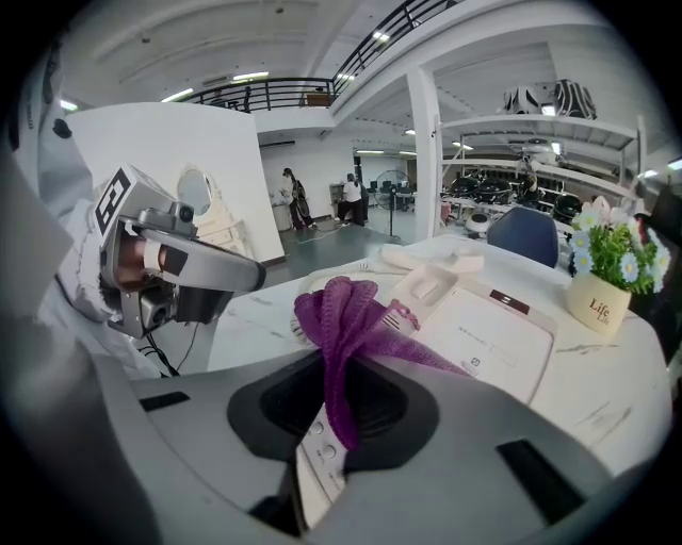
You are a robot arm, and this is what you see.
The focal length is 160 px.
**Question:** Is it the spot at pixel x=260, y=220 or the purple cloth located at x=343, y=311 that's closer to the camera? Reply in plain English.
**Answer:** The purple cloth located at x=343, y=311, by the look of it.

**Question:** Is it the spot at pixel x=348, y=257 or the spot at pixel x=303, y=245 that's closer to the camera? Reply in plain English.
**Answer:** The spot at pixel x=348, y=257, by the look of it.

**Question:** Is it the spot at pixel x=231, y=317 or the spot at pixel x=363, y=254 that's closer to the camera? Reply in plain English.
**Answer:** The spot at pixel x=231, y=317, by the look of it.

**Question:** Is it the spot at pixel x=406, y=182 or the spot at pixel x=227, y=244 that's closer to the camera? Reply in plain English.
**Answer:** The spot at pixel x=227, y=244, by the look of it.

**Question:** Distance of the spot at pixel x=227, y=244 relative to the purple cloth located at x=343, y=311, in meters? Reply in plain English.
**Answer:** roughly 1.92 m

